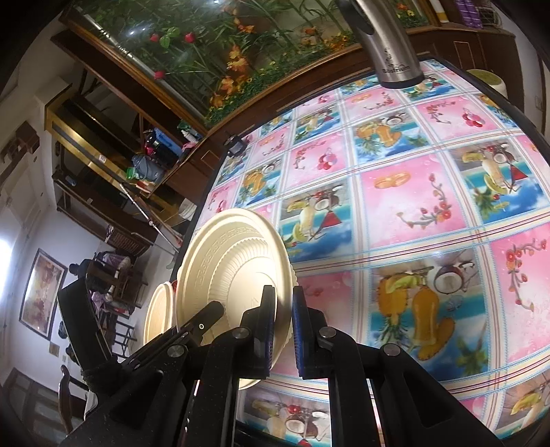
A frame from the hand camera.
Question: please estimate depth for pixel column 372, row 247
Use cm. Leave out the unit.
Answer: 22.9

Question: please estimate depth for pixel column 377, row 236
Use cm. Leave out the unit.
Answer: 23.1

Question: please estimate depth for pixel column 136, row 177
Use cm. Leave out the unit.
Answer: 163.2

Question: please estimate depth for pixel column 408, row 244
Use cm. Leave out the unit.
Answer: 20.2

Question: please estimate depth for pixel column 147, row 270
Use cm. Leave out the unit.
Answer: 295.5

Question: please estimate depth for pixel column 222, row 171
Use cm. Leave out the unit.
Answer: 65.2

